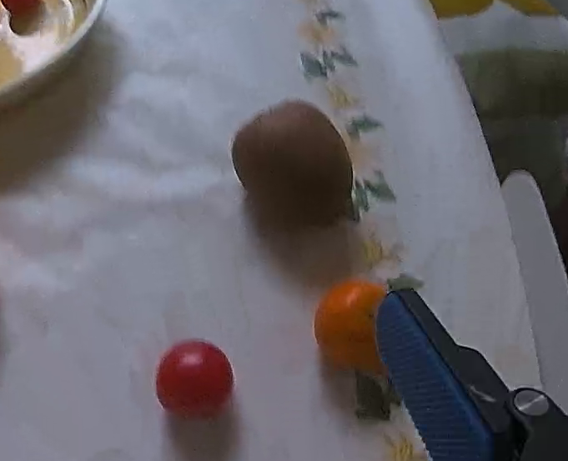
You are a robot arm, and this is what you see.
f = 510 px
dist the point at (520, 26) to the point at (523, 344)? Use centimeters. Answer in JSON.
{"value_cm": 41.0}
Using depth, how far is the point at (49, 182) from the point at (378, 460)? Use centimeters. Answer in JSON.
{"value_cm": 21.1}
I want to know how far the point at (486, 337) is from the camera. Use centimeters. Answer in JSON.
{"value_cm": 23.0}
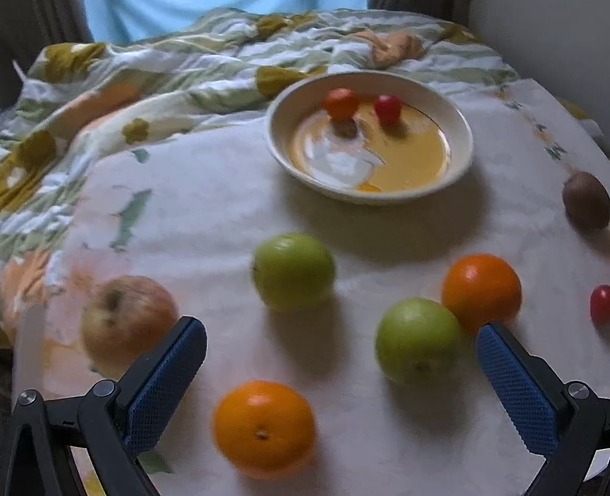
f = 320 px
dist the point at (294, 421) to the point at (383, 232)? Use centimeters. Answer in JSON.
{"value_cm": 16.0}
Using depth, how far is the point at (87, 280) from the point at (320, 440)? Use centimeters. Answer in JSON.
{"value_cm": 23.5}
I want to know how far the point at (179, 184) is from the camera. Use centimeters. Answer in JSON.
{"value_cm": 29.7}
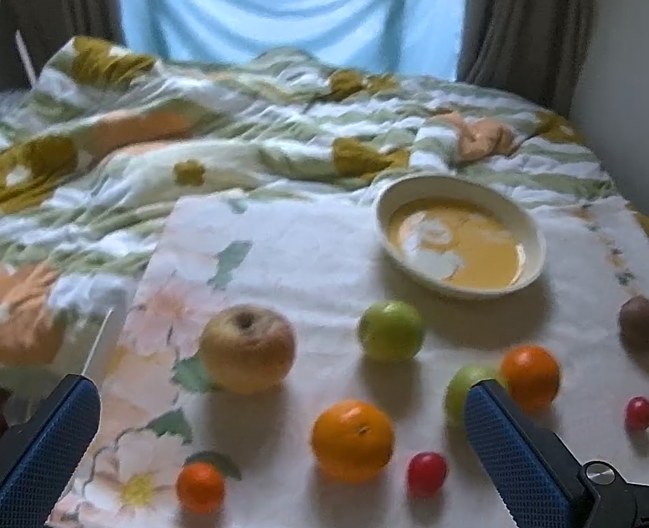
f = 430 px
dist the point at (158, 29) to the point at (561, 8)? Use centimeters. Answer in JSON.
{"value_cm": 152.1}
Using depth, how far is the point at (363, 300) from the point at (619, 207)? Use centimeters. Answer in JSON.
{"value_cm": 45.2}
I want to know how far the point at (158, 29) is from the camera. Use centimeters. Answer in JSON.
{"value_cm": 140.7}
